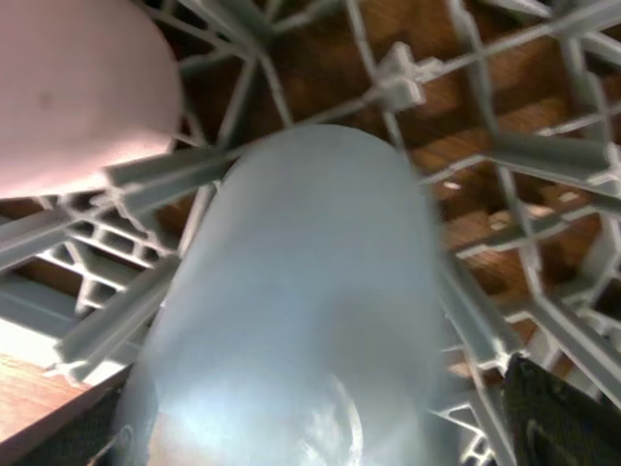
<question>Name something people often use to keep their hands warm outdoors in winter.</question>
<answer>Gloves or mittens</answer>
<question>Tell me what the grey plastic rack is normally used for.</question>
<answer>It is used to hold dishes, such as cups and plates, while they dry or are stored.</answer>
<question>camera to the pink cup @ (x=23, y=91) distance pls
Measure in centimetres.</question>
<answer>9.8 cm.</answer>
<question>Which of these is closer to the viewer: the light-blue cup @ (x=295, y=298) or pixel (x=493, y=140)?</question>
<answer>The light-blue cup @ (x=295, y=298).</answer>
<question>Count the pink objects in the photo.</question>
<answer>One</answer>
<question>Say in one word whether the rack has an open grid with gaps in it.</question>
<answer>Yes</answer>
